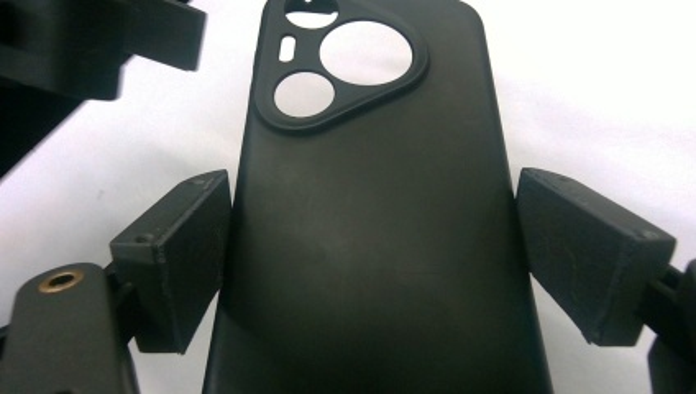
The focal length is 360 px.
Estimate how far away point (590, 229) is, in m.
0.07
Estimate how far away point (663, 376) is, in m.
0.06
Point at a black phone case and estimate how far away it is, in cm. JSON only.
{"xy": [378, 301], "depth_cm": 7.3}
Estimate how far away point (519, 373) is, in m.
0.07
